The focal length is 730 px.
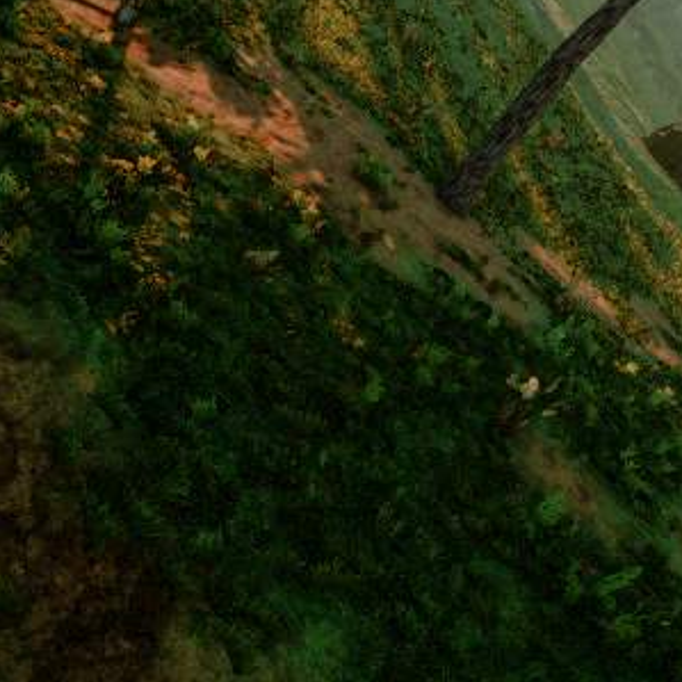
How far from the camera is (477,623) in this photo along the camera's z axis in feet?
17.8

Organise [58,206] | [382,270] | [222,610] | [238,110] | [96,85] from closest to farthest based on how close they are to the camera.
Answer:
[222,610], [58,206], [96,85], [382,270], [238,110]

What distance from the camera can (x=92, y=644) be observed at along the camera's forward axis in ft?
11.4

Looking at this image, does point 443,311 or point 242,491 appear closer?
point 242,491

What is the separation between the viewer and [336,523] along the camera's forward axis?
5.09m

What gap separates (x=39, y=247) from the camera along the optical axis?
4.98m

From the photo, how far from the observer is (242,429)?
5205mm

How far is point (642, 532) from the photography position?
8.14 meters

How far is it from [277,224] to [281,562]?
3.95m

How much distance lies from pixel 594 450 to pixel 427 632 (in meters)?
4.69

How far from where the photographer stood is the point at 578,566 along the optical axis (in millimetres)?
6538

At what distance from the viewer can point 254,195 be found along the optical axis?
8.14 metres

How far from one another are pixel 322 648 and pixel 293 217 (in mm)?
4659

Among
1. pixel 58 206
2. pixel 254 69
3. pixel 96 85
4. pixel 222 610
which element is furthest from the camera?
pixel 254 69

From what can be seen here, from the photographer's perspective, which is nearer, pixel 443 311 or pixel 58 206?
pixel 58 206

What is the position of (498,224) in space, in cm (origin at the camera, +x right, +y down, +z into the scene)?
(395, -307, 1874)

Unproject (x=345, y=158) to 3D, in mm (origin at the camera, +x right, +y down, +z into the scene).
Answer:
(51, -3200, 12356)

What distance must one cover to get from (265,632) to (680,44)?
8240 cm

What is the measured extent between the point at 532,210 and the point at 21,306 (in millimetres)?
19351

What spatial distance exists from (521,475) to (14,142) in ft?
18.1

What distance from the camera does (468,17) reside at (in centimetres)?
2966

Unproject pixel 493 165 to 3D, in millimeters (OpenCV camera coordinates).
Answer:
(3248, -3854, 15644)

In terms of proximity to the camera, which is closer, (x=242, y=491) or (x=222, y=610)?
(x=222, y=610)
